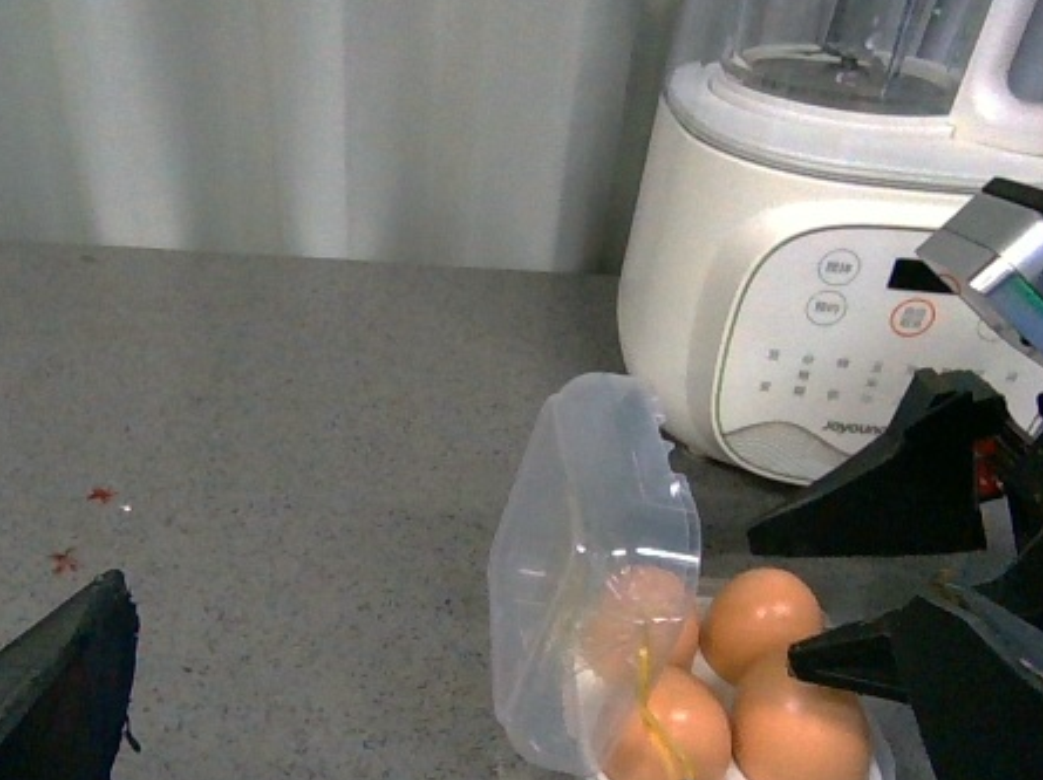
need width of the egg seen at (765, 612)
(in cm) No need to be exact.
About 3 centimetres
Actual length of the egg seen at (765, 612), please. (in cm) No need to be exact.
About 4 centimetres
distance from camera to the egg seen at (765, 612) in cm? No need to be exact.
About 32 centimetres
